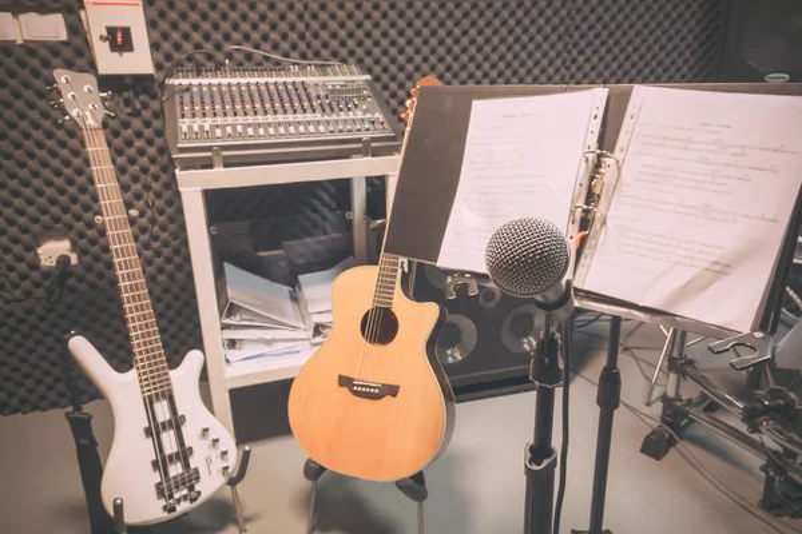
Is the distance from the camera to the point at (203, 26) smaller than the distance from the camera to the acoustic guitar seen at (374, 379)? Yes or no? No.
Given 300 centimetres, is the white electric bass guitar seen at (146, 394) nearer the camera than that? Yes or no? Yes.
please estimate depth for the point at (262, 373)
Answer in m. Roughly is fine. 1.70 metres.
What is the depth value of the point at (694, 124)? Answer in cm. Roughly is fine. 107 centimetres.
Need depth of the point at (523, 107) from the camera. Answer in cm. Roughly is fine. 122 centimetres.
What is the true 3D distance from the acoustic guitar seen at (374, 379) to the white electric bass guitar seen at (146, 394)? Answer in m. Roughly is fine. 0.49 metres.
